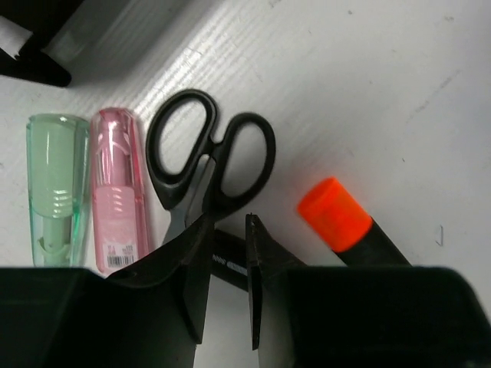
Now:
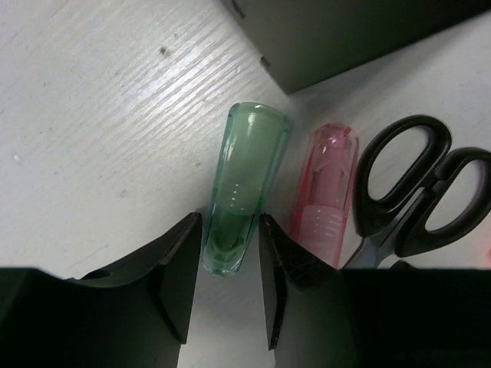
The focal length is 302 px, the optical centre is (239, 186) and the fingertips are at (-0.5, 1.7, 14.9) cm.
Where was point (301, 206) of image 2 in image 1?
[93, 190]
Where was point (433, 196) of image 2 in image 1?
[216, 161]
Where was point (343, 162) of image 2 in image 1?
[125, 142]
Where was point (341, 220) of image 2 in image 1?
[134, 197]
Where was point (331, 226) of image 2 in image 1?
[126, 204]
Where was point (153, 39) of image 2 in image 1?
out of view
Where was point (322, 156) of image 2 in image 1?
[104, 140]
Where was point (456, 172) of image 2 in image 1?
[230, 136]
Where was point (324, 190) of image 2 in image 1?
[113, 171]
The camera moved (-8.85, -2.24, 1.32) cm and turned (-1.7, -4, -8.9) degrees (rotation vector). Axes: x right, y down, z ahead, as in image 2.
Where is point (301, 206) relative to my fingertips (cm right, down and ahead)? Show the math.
Match in image 1: (93, 190)
Lens distortion: small
With the camera's turn undone = (93, 190) rotated by (1.7, 4, 8.9) degrees = (120, 161)
Disparity in x = 120 - 301 = -181 px
Pixels from centre = 120 - 239 = -119 px
Depth = (focal length × move right - pixels from centre × move ahead) / disparity = (302 × (-8.85) - (-119) × 1.32) / (-181) = (-2672.7 - (-157.08)) / (-181) = -2515.62 / (-181) = 13.9 cm
Right of the camera = (x - centre x) × depth / focal length = (301 - 239) × 13.9 / 302 = 2.9 cm
Down from the camera = (y - centre y) × depth / focal length = (206 - 186) × 13.9 / 302 = 0.9 cm
Offset = (right, down, depth) - fingertips = (2.9, 0.9, 13.9) - (-0.5, 1.7, 14.9) = (3.4, -0.8, -1.0) cm
If I closed now, would that point be between the fingertips? maybe
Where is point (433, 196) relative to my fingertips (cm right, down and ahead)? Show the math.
Match in image 1: (216, 161)
Lens distortion: small
With the camera's turn undone = (216, 161) rotated by (1.7, 4, 8.9) degrees = (242, 150)
Disparity in x = 242 - 433 = -191 px
Pixels from centre = 242 - 239 = 3 px
Depth = (focal length × move right - pixels from centre × move ahead) / disparity = (302 × (-8.85) - 3 × 1.32) / (-191) = (-2672.7 - 3.96) / (-191) = -2676.66 / (-191) = 14.0 cm
Right of the camera = (x - centre x) × depth / focal length = (433 - 239) × 14.0 / 302 = 9.0 cm
Down from the camera = (y - centre y) × depth / focal length = (196 - 186) × 14.0 / 302 = 0.5 cm
Offset = (right, down, depth) - fingertips = (9.0, 0.5, 14.0) - (-0.5, 1.7, 14.9) = (9.5, -1.2, -0.9) cm
If I closed now, would that point be between the fingertips? no
